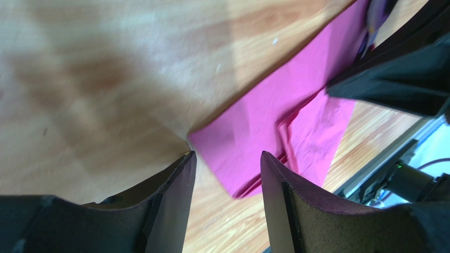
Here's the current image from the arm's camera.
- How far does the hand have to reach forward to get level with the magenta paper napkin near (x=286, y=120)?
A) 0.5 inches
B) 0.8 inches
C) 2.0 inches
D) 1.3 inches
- C) 2.0 inches
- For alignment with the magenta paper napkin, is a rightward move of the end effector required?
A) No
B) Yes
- B) Yes
